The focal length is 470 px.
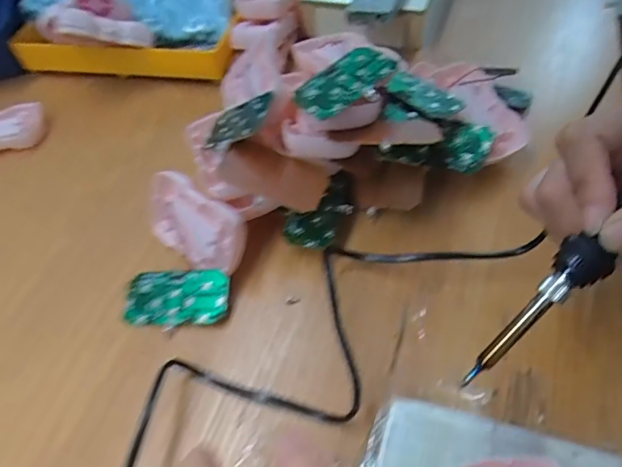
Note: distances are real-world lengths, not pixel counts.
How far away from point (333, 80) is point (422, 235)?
14.0 cm

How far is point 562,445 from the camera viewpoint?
0.817ft

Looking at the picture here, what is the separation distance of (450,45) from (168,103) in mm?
517

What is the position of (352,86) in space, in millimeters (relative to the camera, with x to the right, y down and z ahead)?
(27, -96, 308)

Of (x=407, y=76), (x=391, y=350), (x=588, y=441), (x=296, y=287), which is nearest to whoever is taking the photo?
(x=588, y=441)

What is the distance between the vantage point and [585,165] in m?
0.21

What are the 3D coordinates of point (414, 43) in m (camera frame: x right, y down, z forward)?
(0.108, -0.199, 0.495)

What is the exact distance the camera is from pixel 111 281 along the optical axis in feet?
1.16

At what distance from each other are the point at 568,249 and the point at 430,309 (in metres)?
0.12

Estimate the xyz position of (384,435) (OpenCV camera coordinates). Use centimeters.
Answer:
(4.0, 11.2, 26.2)

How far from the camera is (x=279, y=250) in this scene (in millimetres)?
339

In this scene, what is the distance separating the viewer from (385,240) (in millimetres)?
370

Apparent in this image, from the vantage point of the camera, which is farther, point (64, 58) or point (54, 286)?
point (64, 58)

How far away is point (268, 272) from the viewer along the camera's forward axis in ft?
1.10

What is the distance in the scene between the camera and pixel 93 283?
1.159 feet

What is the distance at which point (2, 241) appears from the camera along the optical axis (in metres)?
0.39

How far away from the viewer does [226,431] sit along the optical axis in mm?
276

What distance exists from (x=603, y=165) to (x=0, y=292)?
0.40 m

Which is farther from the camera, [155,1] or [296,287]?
[155,1]

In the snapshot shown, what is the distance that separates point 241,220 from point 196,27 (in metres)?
0.27

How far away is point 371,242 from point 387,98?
0.357 feet

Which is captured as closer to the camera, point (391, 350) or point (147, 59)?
point (391, 350)

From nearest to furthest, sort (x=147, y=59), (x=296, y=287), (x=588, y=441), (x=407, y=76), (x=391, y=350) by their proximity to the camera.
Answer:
(x=588, y=441) < (x=391, y=350) < (x=296, y=287) < (x=407, y=76) < (x=147, y=59)
